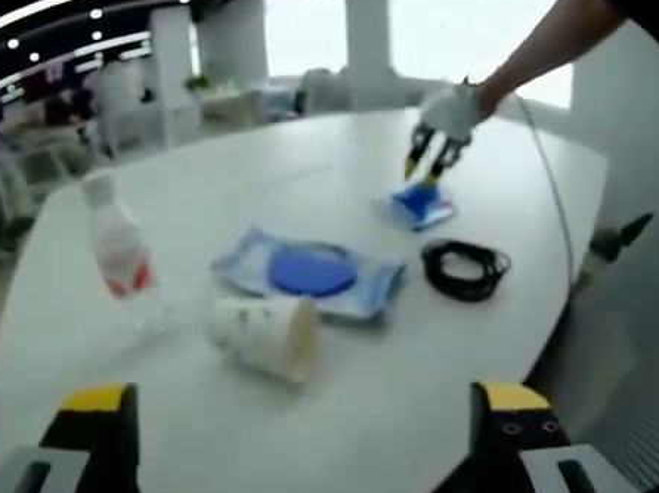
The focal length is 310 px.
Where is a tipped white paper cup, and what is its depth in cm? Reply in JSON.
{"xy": [265, 335], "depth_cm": 23.2}
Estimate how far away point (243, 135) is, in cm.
113.7
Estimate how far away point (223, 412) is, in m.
0.23
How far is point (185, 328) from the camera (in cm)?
31.4
